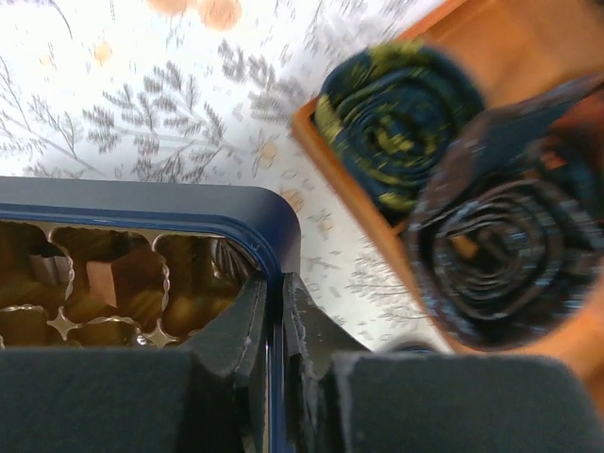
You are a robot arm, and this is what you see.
The distance from the camera to pixel (391, 251) comes out to 245 mm.
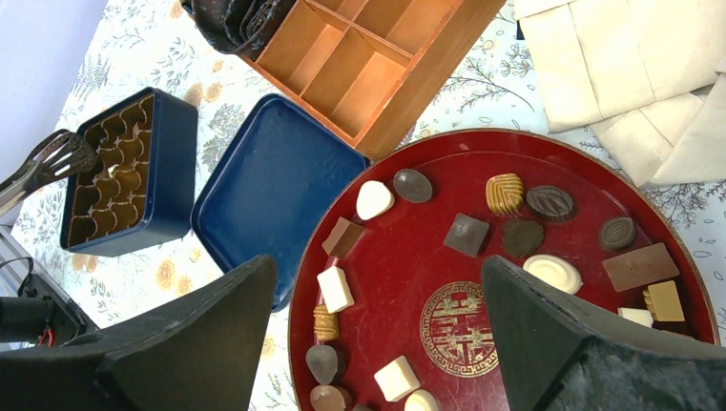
The distance from the camera to pixel (126, 138) comes out to 562 mm.
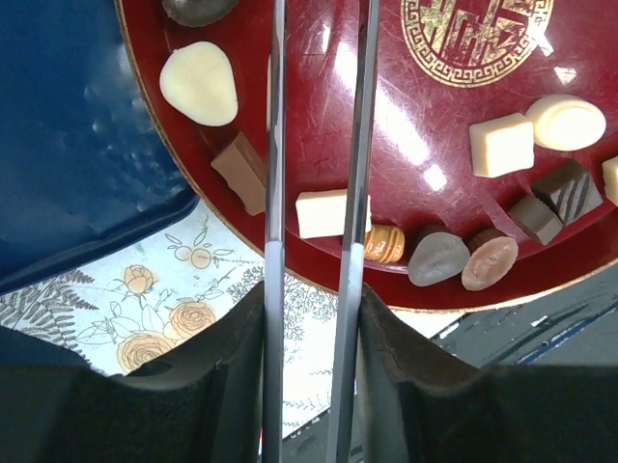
The distance from the camera to pixel (106, 37) comes out to 185 mm.
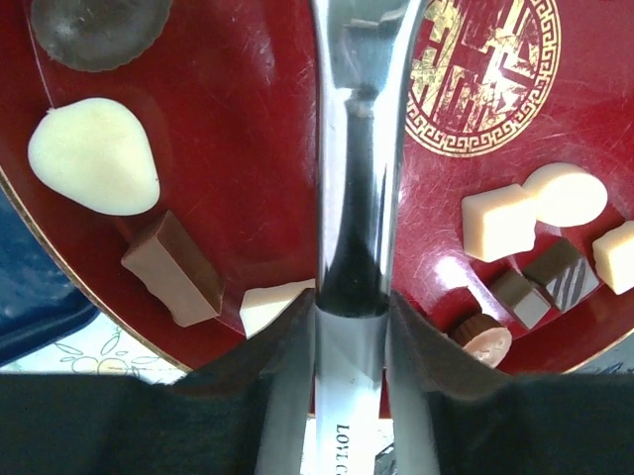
The distance from the camera to pixel (128, 173) comes out to 129 mm.
